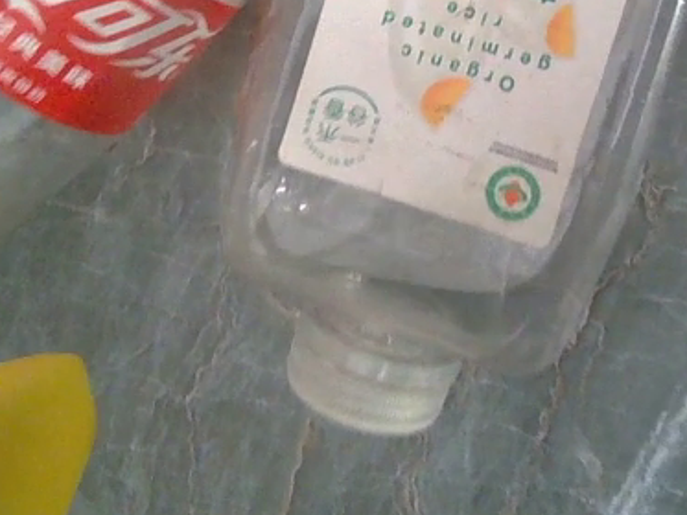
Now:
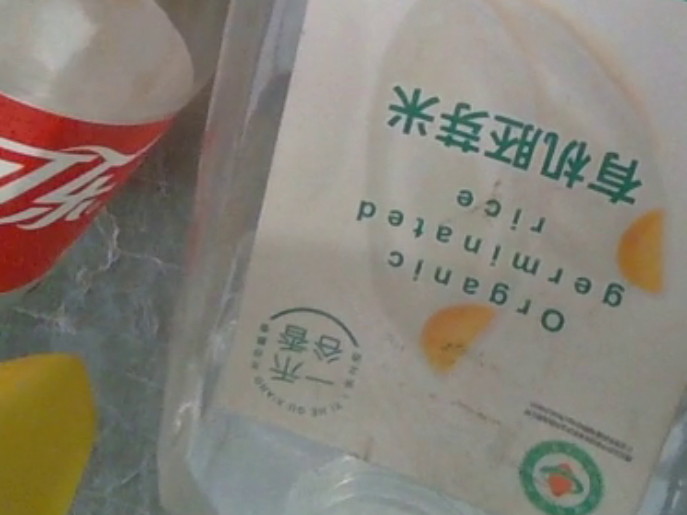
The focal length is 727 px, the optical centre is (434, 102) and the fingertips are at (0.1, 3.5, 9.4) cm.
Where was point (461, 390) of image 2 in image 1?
[447, 138]
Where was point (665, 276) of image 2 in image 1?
[575, 46]
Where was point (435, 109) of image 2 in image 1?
out of view
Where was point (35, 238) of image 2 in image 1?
[140, 85]
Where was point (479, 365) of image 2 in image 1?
[459, 119]
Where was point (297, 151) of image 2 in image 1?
out of view
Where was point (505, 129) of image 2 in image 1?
out of view
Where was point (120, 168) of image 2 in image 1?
[201, 41]
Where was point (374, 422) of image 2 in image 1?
[387, 166]
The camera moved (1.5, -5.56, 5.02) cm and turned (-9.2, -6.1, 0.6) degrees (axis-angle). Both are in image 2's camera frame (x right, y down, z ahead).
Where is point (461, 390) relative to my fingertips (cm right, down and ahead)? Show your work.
In image 1: (447, 138)
Lens distortion: small
With the camera's turn undone = (447, 138) rotated by (9.2, 6.1, -0.6) degrees = (525, 20)
Shift in y = 20 − 390 = -370 px
Pixels from centre = 20 − 102 = -82 px
Depth = (focal length × move down − pixels from centre × move ahead) / shift = (727 × (-5.56) − (-82) × 5.02) / (-370) = (-4042.12 − (-411.64)) / (-370) = -3630.48 / (-370) = 9.8 cm
Right of the camera = (x − centre x) × depth / focal length = (461 − 434) × 9.8 / 727 = 0.4 cm
Down from the camera = (y − centre y) × depth / focal length = (390 − 102) × 9.8 / 727 = 3.9 cm
From the fingertips = (right, down, depth) − fingertips = (0.4, 3.9, 9.8) − (0.1, 3.5, 9.4) = (0.3, 0.4, 0.4) cm
Between the fingers? yes
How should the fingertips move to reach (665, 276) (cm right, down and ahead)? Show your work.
In image 1: (575, 46)
Lens distortion: small
With the camera's turn undone = (575, 46) rotated by (9.2, 6.1, -0.6) degrees = (661, -79)
Shift in y = -79 − 276 = -355 px
Pixels from centre = -79 − 102 = -181 px
Depth = (focal length × move down − pixels from centre × move ahead) / shift = (727 × (-5.56) − (-181) × 5.02) / (-355) = (-4042.12 − (-908.62)) / (-355) = -3133.5 / (-355) = 8.8 cm
Right of the camera = (x − centre x) × depth / focal length = (665 − 434) × 8.8 / 727 = 2.8 cm
Down from the camera = (y − centre y) × depth / focal length = (276 − 102) × 8.8 / 727 = 2.1 cm
From the fingertips = (right, down, depth) − fingertips = (2.8, 2.1, 8.8) − (0.1, 3.5, 9.4) = (2.7, -1.4, -0.6) cm
Between the fingers? maybe
